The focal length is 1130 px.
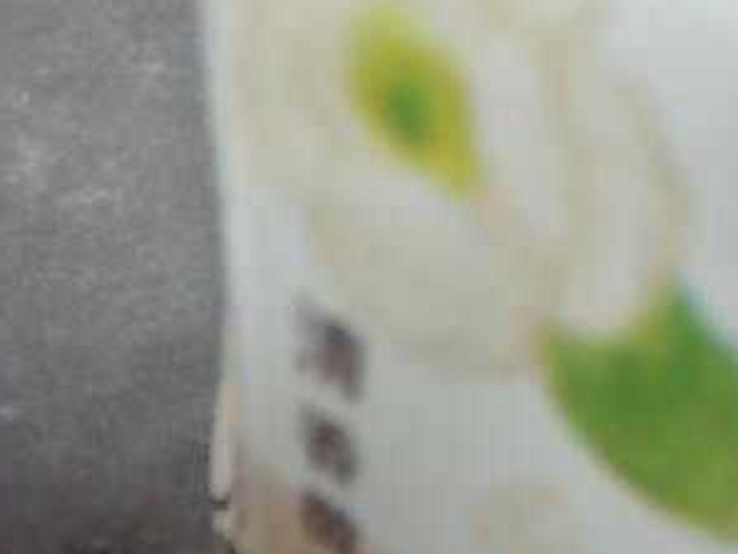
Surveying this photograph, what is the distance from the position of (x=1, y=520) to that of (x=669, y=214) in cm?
16.5

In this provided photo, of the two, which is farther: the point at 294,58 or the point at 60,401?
the point at 60,401

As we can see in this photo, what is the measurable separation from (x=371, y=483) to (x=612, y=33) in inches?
2.33

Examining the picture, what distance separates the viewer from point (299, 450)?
0.082 m

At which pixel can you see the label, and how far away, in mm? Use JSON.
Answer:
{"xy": [729, 334], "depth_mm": 78}

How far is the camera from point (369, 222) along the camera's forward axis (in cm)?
7.6

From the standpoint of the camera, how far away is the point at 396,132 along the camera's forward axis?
0.082m

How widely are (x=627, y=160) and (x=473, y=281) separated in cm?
2.1

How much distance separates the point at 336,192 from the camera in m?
0.077

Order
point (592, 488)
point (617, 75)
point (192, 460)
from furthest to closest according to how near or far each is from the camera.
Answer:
point (192, 460) > point (617, 75) > point (592, 488)

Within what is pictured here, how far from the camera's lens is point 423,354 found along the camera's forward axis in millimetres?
75

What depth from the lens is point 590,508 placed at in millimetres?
76

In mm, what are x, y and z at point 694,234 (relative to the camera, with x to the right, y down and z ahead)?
(25, -3, 84)

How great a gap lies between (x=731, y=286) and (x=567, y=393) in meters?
0.016

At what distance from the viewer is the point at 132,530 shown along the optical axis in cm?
21.4

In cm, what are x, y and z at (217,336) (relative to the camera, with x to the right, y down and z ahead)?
(-3.1, 1.3, 24.6)

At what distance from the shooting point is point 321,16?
3.78 inches

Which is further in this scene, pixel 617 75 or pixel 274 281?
pixel 617 75
